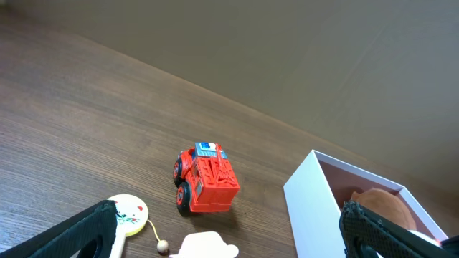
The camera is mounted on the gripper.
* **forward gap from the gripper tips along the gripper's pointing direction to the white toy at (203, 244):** 78 mm
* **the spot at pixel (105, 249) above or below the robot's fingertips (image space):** below
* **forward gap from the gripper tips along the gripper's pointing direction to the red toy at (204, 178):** 137 mm
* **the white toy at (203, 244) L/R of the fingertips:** left
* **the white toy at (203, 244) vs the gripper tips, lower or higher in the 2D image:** lower
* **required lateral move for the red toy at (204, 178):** left
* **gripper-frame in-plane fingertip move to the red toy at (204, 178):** left by 28 mm, down by 89 mm
